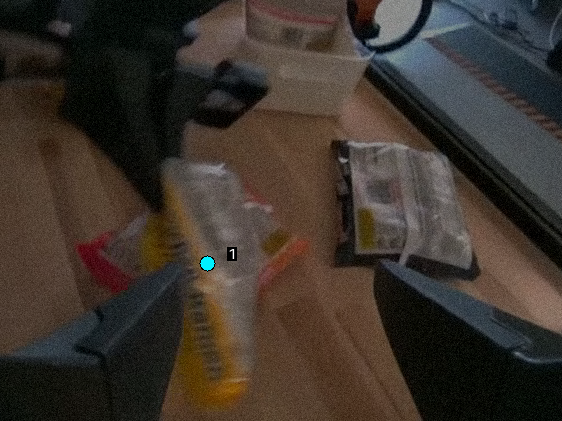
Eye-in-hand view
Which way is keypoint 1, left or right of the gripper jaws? left
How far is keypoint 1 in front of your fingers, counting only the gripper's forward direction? 5.4 centimetres
